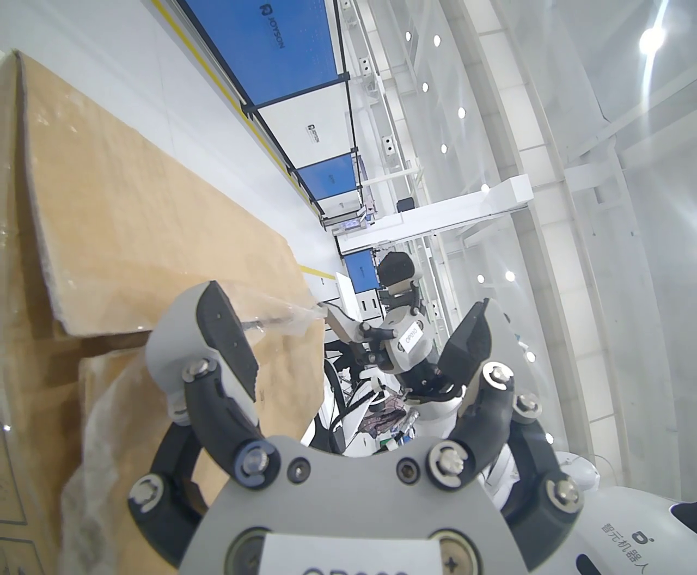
(1) What is the range offset of point (568, 164) behind point (130, 306) in feet?
Solution: approx. 13.9 feet
(2) If you measured straight from point (371, 388) to point (157, 350) with a ruler, what would you get in feet?
Solution: approx. 6.8 feet
(3) Depth to point (371, 388), please. Use feet.
Solution: approx. 6.5 feet
(4) the depth at point (423, 382) in feet?
Solution: approx. 0.9 feet
(5) Need depth of point (491, 146) from the camera. Use feet.
Solution: approx. 16.7 feet
(6) Point (563, 385) — depth in feet?
Solution: approx. 16.2 feet
(7) Estimate the real-world distance between point (568, 164) and point (563, 385). Use feet.
Solution: approx. 13.6 feet
(8) Estimate how far point (423, 382) lies from point (130, 306) in the physical scene. Use feet.
Solution: approx. 0.8 feet
